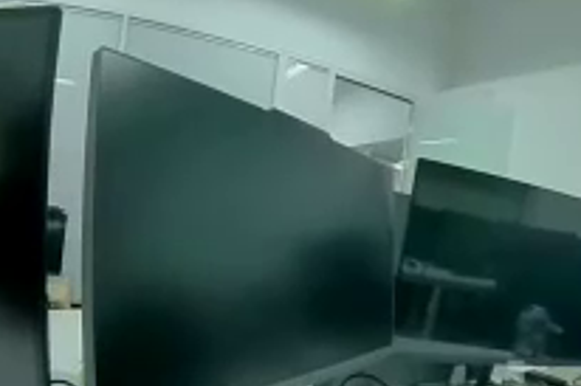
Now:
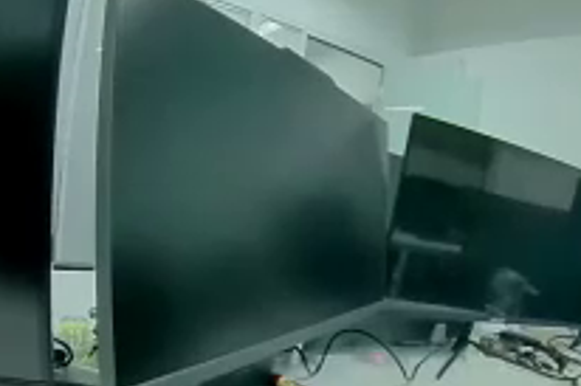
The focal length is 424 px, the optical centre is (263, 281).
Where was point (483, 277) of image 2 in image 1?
[511, 315]
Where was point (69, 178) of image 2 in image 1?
hidden
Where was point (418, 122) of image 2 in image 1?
[425, 166]
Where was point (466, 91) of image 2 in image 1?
[496, 123]
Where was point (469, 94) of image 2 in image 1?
[499, 126]
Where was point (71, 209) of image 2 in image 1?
hidden
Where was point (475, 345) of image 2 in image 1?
out of view
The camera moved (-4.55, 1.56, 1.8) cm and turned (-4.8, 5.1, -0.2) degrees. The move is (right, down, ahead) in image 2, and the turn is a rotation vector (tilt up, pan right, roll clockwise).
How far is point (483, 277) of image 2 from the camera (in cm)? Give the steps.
Same point in image 1: (511, 315)
Lens distortion: too large to triangulate
Depth by eye ≈ 81.2 cm
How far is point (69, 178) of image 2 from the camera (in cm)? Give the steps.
Same point in image 1: hidden, so can't triangulate
Depth by eye ≈ 270.3 cm
